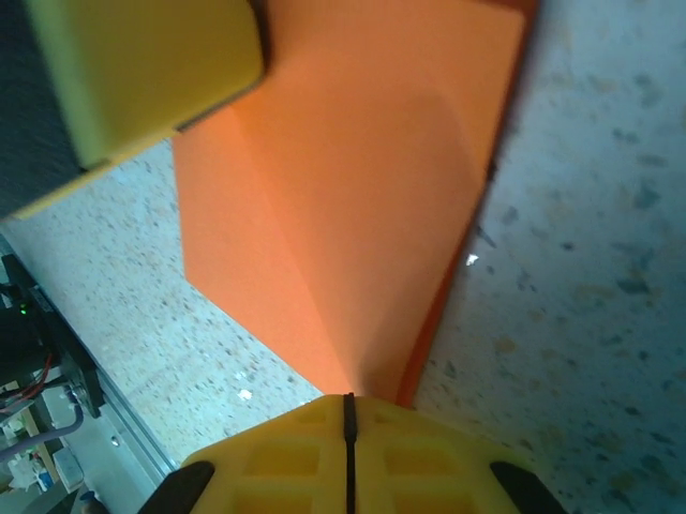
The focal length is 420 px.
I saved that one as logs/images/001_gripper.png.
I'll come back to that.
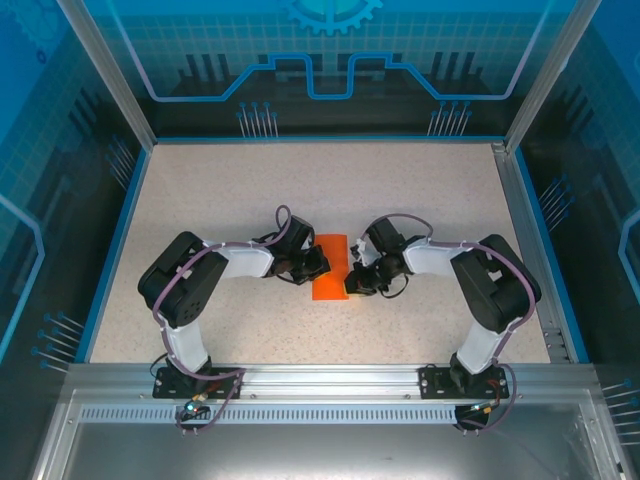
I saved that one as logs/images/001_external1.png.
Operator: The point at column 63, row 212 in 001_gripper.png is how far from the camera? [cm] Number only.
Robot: 23.8
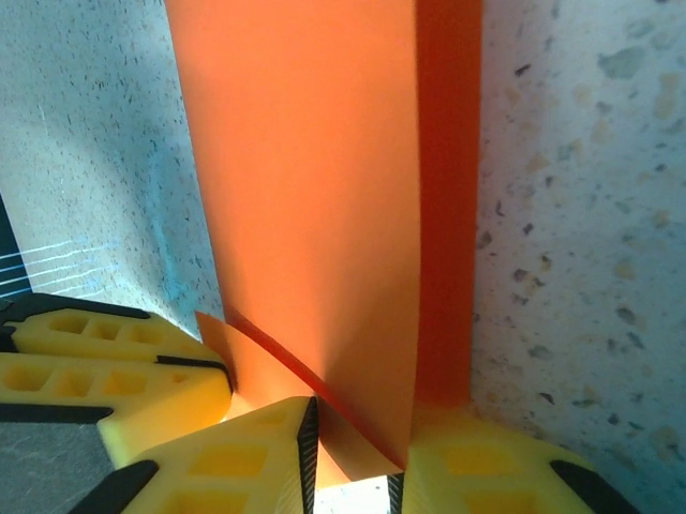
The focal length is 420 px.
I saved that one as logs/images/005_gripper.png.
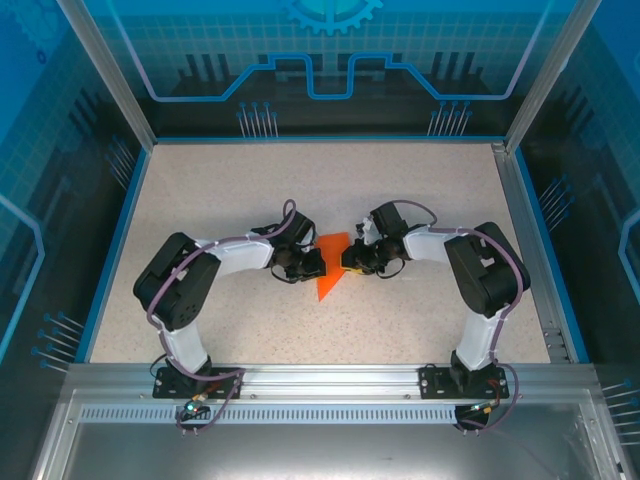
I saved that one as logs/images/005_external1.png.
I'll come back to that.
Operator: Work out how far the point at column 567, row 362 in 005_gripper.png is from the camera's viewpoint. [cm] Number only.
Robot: 6.6
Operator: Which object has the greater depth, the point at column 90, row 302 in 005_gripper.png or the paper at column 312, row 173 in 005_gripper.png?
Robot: point at column 90, row 302 in 005_gripper.png
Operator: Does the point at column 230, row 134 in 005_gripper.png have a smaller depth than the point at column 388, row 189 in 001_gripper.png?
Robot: No
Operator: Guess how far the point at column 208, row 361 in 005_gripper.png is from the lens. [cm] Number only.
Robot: 13.3
